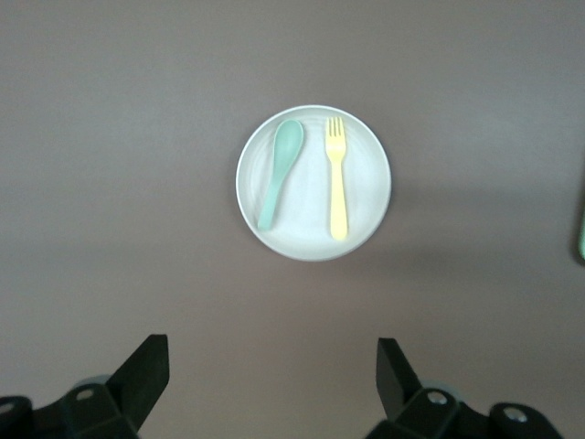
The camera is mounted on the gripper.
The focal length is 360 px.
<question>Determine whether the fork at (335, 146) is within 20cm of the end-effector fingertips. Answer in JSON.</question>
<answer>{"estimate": false}</answer>
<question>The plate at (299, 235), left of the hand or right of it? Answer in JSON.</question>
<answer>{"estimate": "right"}</answer>
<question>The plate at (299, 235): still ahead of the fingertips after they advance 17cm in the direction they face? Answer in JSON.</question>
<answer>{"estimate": true}</answer>
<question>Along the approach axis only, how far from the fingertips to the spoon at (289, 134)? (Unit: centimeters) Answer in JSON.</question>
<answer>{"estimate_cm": 31}</answer>
